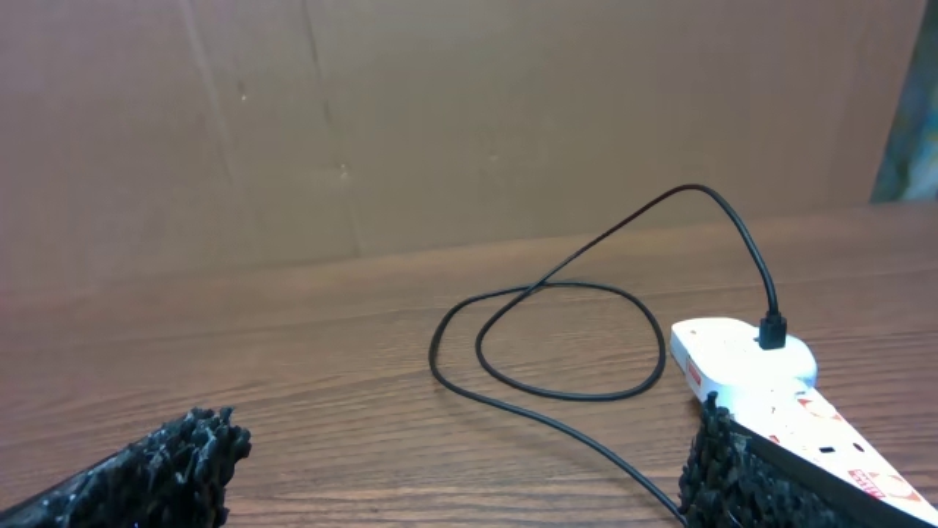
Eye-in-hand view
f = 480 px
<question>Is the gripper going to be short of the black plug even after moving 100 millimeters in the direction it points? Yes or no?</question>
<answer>Yes</answer>
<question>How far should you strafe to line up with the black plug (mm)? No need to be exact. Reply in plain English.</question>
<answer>I'd say 183 millimeters right.</answer>
